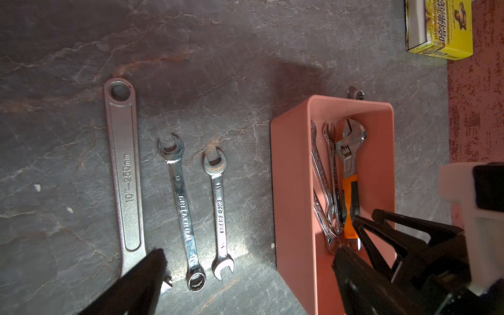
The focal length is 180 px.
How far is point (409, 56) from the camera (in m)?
0.426
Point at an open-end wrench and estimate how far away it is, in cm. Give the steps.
Pixel: (197, 277)
Opposite edges: (172, 150), (201, 289)
Size in pixels = √((201 - 172)² + (289 - 150)²) = 142 px
Real size ≈ 15.5 cm
Distance from the camera = focal length × real size / size in pixels = 180 × 15.5 / 142 = 19.6 cm
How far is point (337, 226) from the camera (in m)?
0.305
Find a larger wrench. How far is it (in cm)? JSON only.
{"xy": [119, 97], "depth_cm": 17.6}
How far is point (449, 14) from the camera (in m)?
0.431
